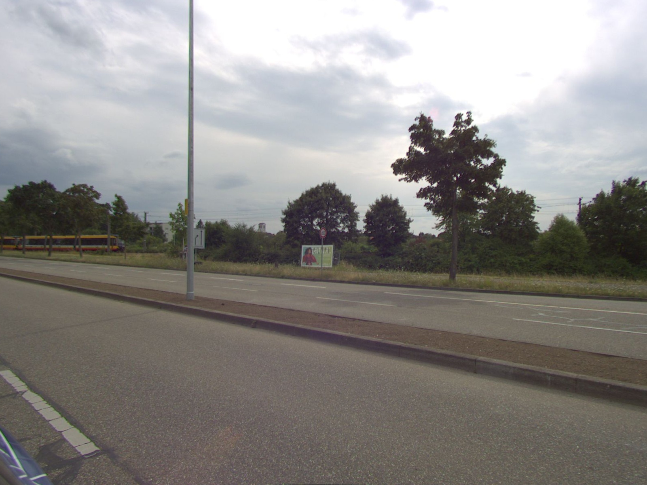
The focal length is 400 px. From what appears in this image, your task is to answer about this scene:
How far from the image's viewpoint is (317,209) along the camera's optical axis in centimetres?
5212

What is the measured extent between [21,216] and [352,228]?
45963 mm

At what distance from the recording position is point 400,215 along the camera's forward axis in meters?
54.8

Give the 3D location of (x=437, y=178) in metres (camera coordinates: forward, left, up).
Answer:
(20.35, -5.77, 3.17)

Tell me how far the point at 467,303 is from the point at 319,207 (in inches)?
1583

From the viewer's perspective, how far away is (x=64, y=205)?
58.9 metres

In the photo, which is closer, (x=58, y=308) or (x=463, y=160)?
(x=58, y=308)

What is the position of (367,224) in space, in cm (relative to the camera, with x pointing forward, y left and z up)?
(5582, -611, 244)

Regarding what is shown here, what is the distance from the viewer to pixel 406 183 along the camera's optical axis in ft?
70.8

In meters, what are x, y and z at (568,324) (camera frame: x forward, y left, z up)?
(8.73, -5.31, -1.73)

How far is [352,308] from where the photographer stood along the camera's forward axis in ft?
37.2

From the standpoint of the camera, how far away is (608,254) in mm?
46913

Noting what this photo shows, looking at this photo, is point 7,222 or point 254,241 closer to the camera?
point 254,241

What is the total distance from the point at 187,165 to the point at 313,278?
48.1 feet

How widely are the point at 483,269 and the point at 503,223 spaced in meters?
8.31

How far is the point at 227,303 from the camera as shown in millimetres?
12023

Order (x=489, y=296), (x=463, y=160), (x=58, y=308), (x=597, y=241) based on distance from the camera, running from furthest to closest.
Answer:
1. (x=597, y=241)
2. (x=463, y=160)
3. (x=489, y=296)
4. (x=58, y=308)

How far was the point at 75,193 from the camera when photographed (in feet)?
161

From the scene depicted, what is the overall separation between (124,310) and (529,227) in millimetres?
49624

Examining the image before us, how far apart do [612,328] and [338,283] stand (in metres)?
15.2

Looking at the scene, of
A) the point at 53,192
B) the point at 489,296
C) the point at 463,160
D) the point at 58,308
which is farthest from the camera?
the point at 53,192

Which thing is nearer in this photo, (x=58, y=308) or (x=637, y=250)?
(x=58, y=308)

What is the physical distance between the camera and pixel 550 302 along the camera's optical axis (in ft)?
45.8
